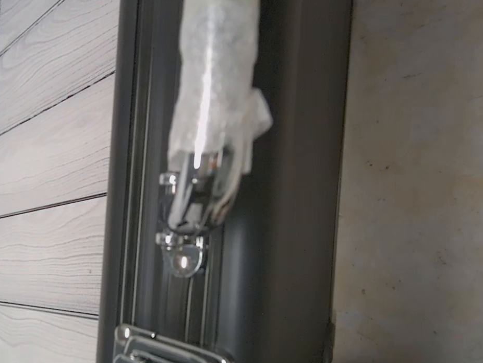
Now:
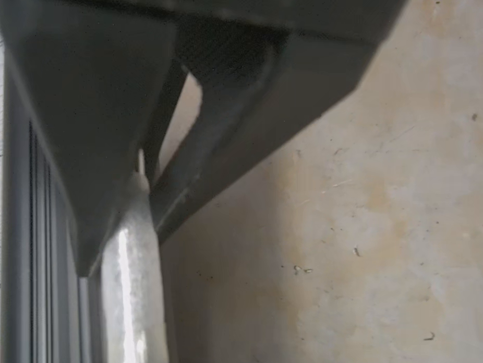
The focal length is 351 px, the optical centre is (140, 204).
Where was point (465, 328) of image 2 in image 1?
out of view
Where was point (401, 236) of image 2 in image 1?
out of view
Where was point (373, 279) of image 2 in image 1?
out of view
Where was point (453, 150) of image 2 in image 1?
out of view
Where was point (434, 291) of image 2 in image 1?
out of view
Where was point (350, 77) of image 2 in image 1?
moved
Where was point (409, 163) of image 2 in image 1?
out of view
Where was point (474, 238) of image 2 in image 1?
out of view
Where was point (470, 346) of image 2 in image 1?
out of view
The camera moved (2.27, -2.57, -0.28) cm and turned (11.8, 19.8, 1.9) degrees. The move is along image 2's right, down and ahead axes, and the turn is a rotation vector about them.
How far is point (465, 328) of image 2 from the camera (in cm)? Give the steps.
Match in image 1: out of view, so can't triangulate
Estimated depth ≈ 16.6 cm
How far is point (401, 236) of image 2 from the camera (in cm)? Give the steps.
Match in image 1: out of view, so can't triangulate
Estimated depth ≈ 19.0 cm
